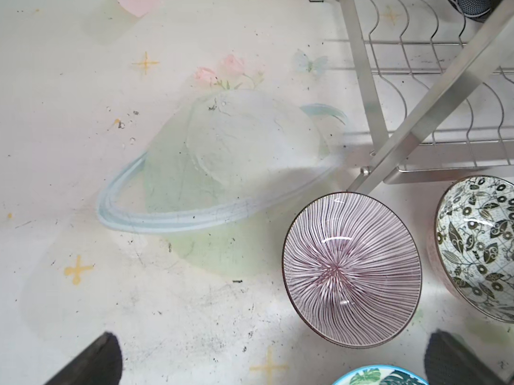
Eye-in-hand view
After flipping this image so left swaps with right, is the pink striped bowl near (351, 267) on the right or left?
Left

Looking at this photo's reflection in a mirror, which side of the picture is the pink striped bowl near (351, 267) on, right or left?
Left

